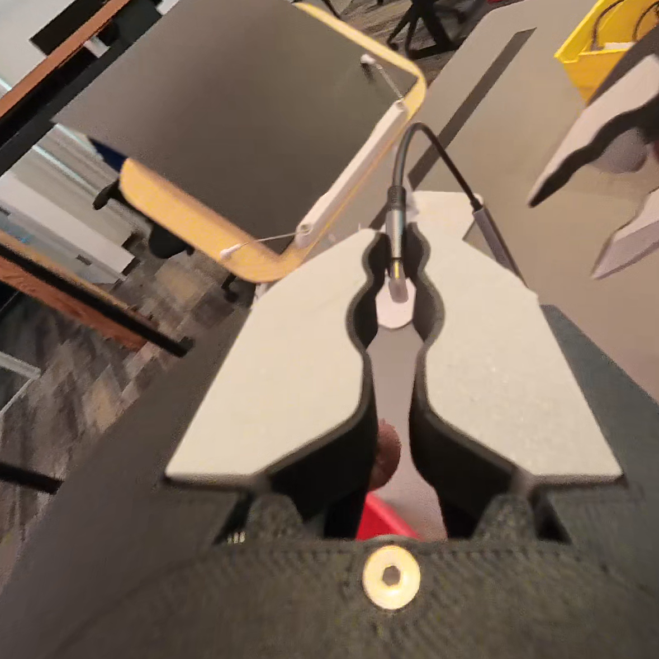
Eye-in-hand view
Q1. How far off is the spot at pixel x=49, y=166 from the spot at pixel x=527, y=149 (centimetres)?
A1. 434.3cm

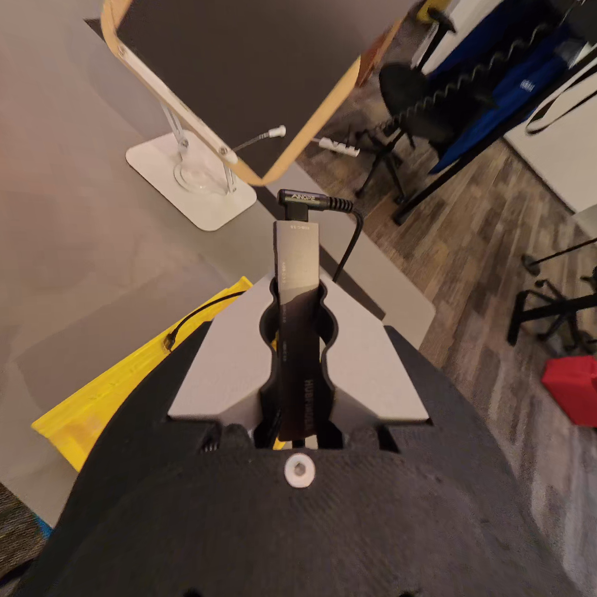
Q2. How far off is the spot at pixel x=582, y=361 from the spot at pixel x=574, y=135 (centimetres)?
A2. 287.3cm

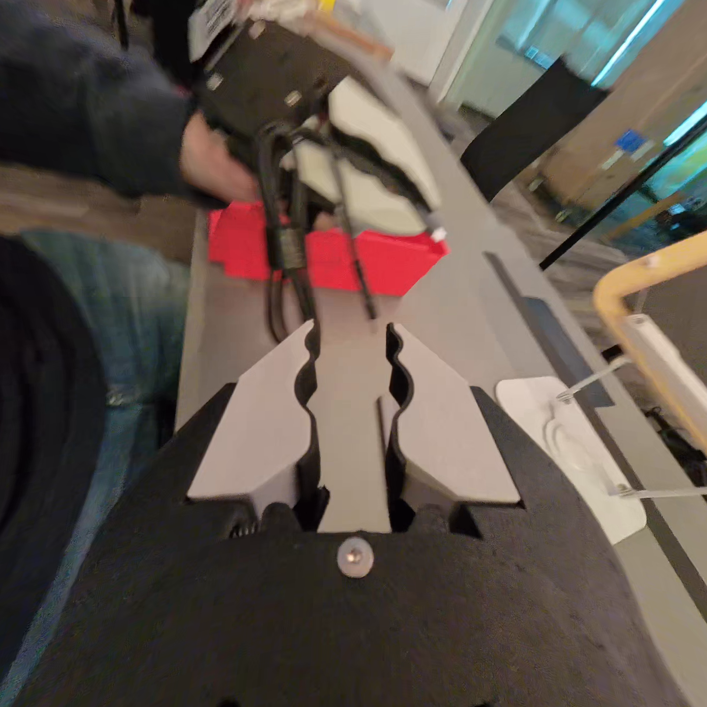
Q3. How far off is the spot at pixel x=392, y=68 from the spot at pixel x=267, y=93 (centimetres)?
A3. 167.0cm

